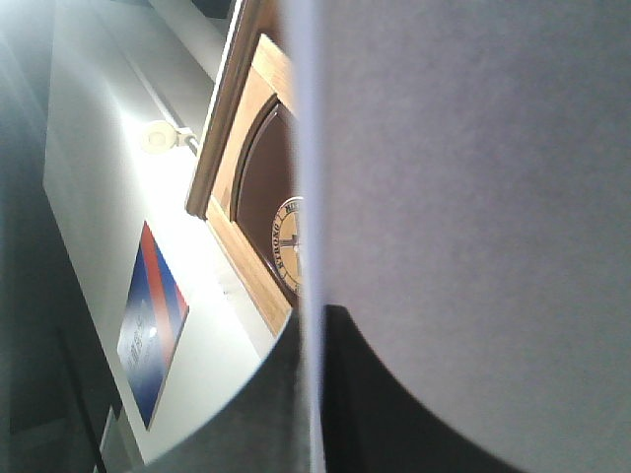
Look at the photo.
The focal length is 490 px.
* **measured depth of the spot at pixel (503, 58):** 186 millimetres
* **range to the spot at pixel (230, 448):** 62 millimetres
* **the spot at pixel (490, 216) camera range:** 197 millimetres
* **larger camera distance the spot at pixel (345, 407) or the spot at pixel (421, 248):** the spot at pixel (421, 248)
* **the spot at pixel (368, 109) depth from viewpoint:** 179 millimetres
* **dist the spot at pixel (368, 109) to the spot at pixel (490, 216):** 67 millimetres
